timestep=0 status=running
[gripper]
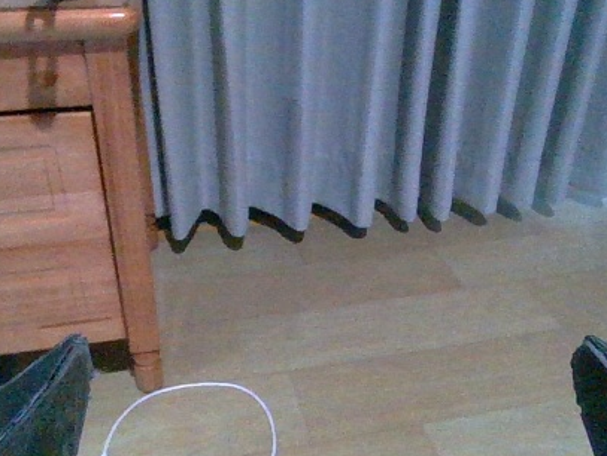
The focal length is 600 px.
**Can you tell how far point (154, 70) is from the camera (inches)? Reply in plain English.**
35.3 in.

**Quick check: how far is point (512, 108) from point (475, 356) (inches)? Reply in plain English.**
Looks like 17.0 in.

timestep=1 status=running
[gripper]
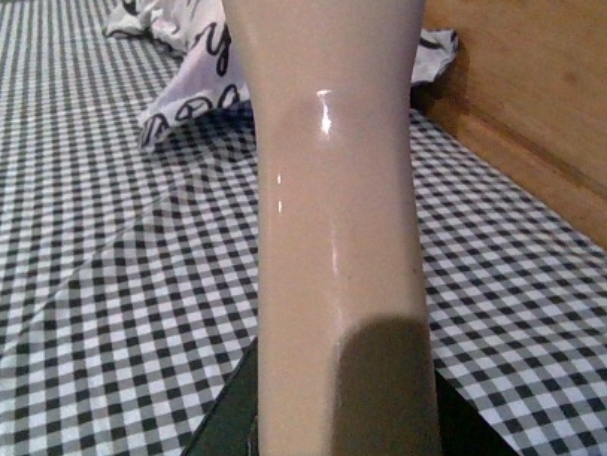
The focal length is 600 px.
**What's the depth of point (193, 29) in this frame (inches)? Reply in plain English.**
The depth is 31.4 in.

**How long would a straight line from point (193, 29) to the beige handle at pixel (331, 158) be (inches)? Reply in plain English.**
About 30.5 in.

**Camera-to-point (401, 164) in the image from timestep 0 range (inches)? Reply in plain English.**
42.5 in from the camera.

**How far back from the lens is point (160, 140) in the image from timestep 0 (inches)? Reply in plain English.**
Somewhere near 37.6 in.

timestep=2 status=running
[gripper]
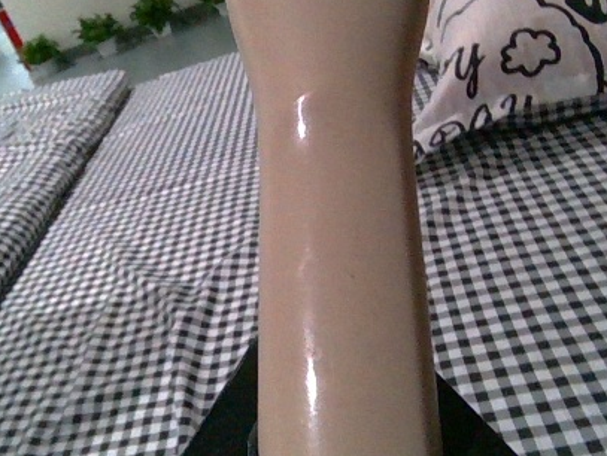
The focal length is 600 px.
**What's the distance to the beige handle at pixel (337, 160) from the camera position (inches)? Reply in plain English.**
Close to 3.3 in.

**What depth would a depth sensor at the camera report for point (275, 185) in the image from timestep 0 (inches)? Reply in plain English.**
Somewhere near 40.9 in.

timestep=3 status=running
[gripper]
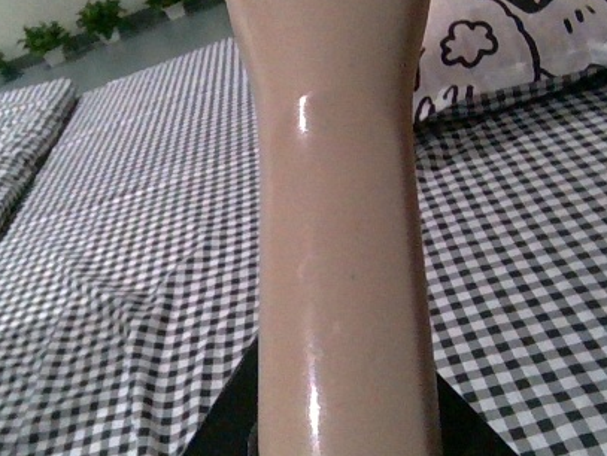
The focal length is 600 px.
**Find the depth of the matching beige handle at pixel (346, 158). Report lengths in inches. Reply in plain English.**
3.3 in.

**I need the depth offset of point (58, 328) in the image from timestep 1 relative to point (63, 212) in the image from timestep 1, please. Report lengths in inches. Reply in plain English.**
Close to -5.9 in.

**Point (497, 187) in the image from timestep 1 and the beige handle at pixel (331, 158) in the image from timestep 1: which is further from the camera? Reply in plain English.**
It's point (497, 187) in the image from timestep 1.

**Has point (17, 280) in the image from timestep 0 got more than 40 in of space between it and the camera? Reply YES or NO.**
NO.

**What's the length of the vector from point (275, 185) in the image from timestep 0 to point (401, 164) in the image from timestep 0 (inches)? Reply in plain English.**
Just about 9.2 in.

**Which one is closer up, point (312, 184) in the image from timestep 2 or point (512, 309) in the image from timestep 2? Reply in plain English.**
Pretty sure it's point (312, 184) in the image from timestep 2.

